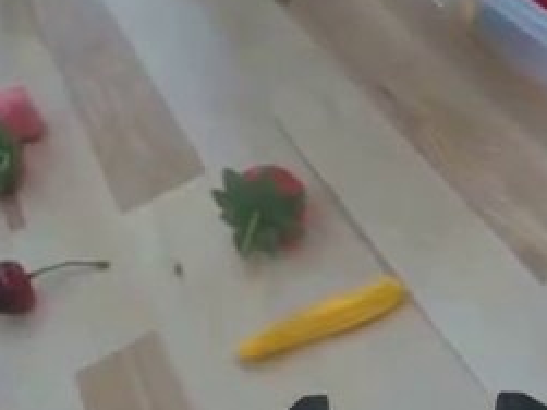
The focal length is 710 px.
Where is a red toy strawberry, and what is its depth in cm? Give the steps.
Location: (260, 199)
Edges: (221, 209), (304, 209)
Apparent span = 304 − 221 = 83 px
Real span ≈ 3.4 cm
Depth = focal length × real span ÷ apparent span = 710 × 3.4 ÷ 83 = 29.1 cm
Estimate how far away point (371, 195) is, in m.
0.317
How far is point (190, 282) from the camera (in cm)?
30.6
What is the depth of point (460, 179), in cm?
31.2
